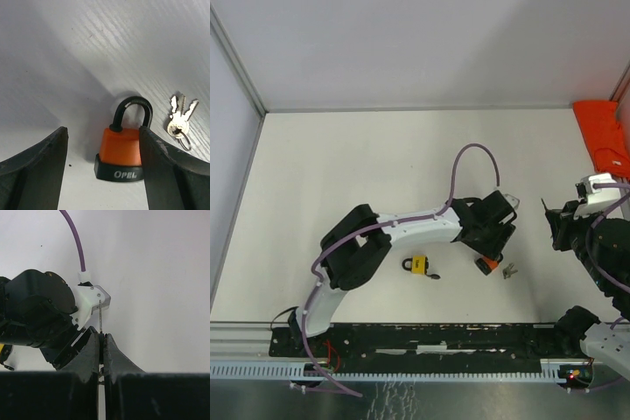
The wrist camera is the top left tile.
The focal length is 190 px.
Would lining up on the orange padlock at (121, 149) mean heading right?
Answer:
Yes.
